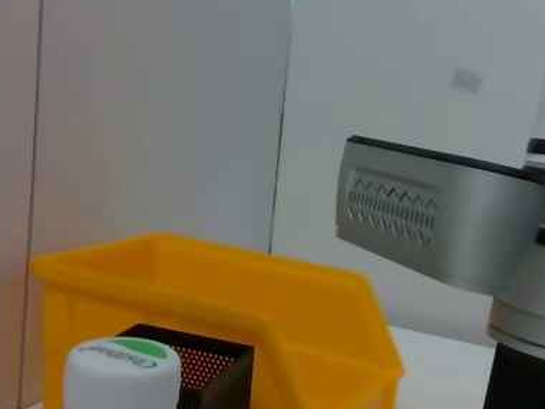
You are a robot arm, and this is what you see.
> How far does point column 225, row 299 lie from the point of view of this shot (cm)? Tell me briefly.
66.2 cm or so.
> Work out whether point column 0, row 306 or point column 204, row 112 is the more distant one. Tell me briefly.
Point column 204, row 112 is further away.
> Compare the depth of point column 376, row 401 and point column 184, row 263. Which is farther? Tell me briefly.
I think point column 184, row 263.
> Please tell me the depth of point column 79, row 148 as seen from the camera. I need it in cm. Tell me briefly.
About 64.9 cm from the camera.
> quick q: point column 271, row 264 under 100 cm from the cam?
Yes
